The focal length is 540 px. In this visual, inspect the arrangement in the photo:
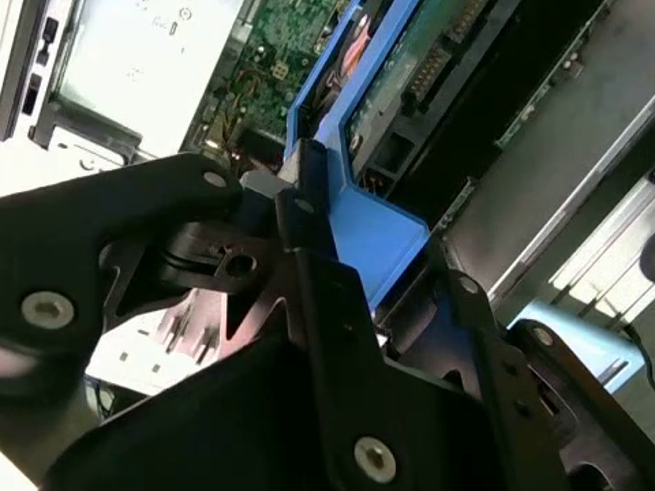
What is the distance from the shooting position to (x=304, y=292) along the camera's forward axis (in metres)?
0.087

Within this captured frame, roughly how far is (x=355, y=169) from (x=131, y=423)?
9.1 cm

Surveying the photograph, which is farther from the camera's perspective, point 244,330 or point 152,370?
point 152,370

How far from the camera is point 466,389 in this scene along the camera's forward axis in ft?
0.314

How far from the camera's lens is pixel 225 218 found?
0.107 meters

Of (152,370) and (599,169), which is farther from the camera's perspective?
(152,370)

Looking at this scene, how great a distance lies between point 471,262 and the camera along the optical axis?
44.2cm

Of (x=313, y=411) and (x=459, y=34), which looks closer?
(x=313, y=411)

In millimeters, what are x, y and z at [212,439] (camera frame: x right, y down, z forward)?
(-14, 24, 66)

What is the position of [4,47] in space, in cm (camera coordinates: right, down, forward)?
(-17.4, -10.7, 28.2)

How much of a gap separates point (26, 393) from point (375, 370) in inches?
1.83

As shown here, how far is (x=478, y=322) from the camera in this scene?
114 millimetres

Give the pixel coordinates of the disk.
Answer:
[427,32]

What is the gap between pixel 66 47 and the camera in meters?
0.292

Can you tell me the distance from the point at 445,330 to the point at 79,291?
0.072 m

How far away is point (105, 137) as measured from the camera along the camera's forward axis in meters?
0.318

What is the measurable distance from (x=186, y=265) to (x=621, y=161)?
1.009ft

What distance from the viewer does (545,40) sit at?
118mm
